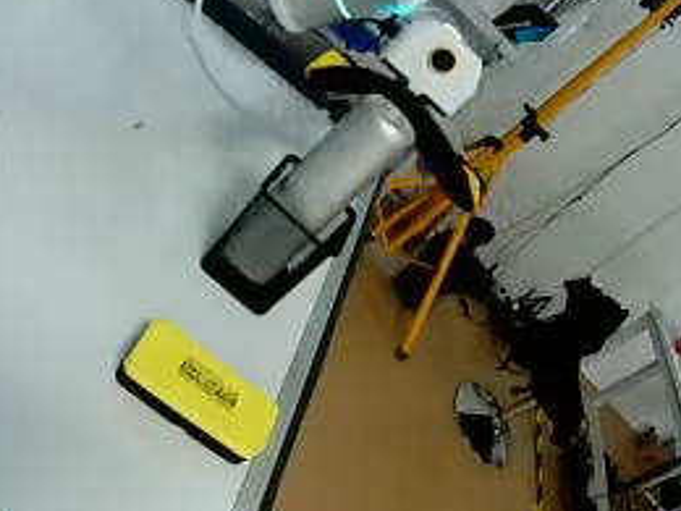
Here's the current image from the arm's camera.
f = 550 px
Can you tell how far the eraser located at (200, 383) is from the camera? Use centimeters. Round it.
About 36 centimeters
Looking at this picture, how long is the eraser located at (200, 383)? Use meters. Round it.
About 0.11 meters
